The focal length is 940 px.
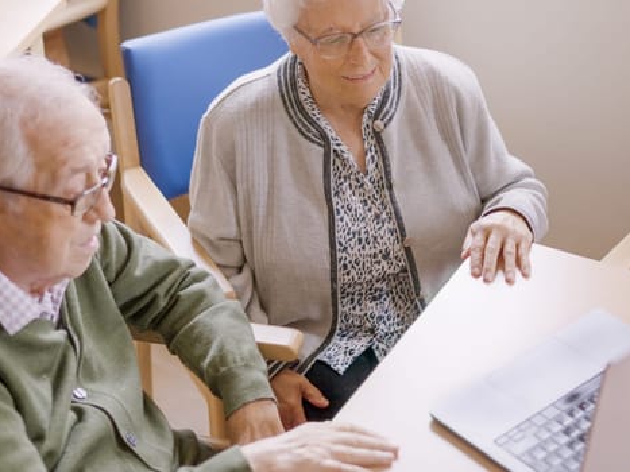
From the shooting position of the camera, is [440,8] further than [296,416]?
Yes

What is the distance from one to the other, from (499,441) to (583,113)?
1431 mm

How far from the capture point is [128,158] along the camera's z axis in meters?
1.90

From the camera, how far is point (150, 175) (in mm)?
1942

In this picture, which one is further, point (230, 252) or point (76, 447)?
point (230, 252)

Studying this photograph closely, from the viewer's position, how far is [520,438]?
3.66ft

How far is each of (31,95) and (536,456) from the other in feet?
2.34

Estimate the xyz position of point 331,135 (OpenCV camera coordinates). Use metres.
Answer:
(0.03, -0.17, 1.61)

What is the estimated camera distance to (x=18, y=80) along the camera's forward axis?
107 centimetres

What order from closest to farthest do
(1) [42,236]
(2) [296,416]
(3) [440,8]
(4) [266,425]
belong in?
(1) [42,236]
(4) [266,425]
(2) [296,416]
(3) [440,8]

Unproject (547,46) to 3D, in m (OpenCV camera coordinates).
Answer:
(0.57, -0.47, 2.32)

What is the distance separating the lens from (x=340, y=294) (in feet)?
5.48

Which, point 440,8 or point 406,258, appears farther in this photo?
point 440,8

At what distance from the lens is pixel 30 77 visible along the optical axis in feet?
3.55

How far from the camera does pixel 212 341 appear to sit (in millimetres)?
1398

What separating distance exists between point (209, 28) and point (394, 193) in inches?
23.2

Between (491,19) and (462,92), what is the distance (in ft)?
2.51

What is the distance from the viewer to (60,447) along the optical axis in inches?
46.7

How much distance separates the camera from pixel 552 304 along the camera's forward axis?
1.37m

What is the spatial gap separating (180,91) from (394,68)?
475 mm

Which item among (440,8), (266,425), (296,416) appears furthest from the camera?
(440,8)

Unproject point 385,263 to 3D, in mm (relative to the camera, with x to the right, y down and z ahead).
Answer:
(126, 50, 1682)

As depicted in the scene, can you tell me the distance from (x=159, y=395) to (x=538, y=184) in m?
1.25
